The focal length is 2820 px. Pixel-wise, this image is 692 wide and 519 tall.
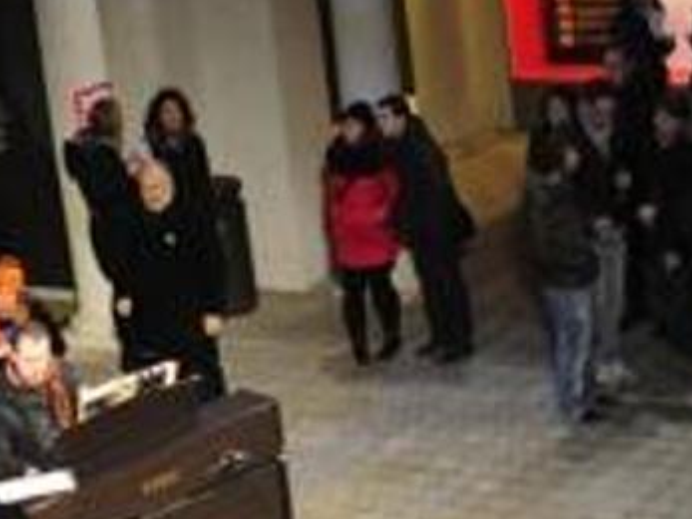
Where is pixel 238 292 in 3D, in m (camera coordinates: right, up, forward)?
(-0.69, -0.21, 18.16)

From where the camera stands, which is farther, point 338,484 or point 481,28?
point 481,28

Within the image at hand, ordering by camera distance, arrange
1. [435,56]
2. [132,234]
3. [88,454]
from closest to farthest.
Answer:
[88,454] < [132,234] < [435,56]

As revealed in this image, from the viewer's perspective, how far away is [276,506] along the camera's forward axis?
11.8 meters

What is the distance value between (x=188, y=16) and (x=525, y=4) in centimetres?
415

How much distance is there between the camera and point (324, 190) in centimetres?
1712

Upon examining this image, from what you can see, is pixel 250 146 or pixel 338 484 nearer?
pixel 338 484

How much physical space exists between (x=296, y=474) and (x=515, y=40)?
23.7ft

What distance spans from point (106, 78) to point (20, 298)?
554 cm

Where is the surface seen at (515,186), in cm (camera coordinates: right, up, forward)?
(123, 53, 2054)

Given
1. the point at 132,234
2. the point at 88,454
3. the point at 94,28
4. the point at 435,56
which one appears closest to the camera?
the point at 88,454

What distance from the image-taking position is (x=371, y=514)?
48.4ft

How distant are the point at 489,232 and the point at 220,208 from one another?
237cm

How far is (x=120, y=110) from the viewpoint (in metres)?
17.3

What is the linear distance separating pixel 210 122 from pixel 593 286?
13.4ft

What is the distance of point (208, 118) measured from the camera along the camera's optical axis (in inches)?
730

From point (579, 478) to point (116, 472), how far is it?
14.5 ft

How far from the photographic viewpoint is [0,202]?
17.5 metres

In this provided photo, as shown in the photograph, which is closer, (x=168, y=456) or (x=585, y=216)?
(x=168, y=456)

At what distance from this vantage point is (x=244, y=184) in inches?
733

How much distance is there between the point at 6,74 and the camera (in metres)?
18.0

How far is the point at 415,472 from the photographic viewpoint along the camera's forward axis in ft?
50.0

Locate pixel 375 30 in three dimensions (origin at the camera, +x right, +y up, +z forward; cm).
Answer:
(19, 145, 1801)
